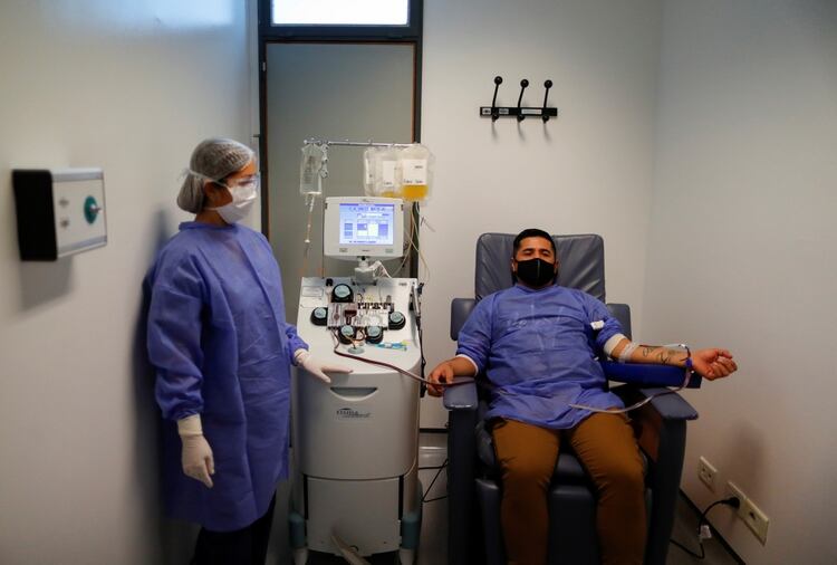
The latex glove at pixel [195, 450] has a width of 10 cm.
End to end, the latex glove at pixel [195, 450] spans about 23 cm.
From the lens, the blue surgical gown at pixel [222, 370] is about 225 cm away.
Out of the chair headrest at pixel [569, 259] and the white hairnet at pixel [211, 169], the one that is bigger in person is the chair headrest.
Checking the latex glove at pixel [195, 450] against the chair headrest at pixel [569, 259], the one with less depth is the latex glove.
